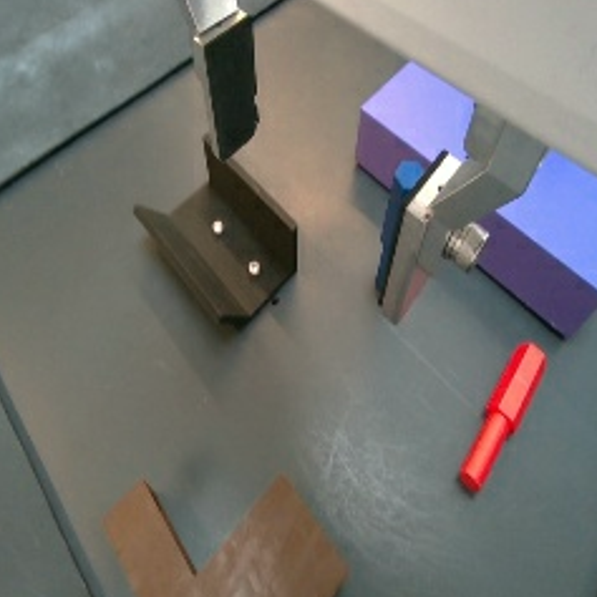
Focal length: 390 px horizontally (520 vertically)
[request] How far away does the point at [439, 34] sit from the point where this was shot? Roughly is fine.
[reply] Close to 0.07 meters.
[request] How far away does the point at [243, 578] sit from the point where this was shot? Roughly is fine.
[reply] Close to 0.23 meters.
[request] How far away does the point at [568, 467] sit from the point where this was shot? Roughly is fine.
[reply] Close to 0.29 meters.
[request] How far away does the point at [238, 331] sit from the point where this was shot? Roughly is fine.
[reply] Close to 0.33 meters.
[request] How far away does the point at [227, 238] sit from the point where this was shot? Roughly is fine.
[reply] Close to 0.37 meters.
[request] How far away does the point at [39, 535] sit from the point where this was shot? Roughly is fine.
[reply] Close to 0.25 meters.
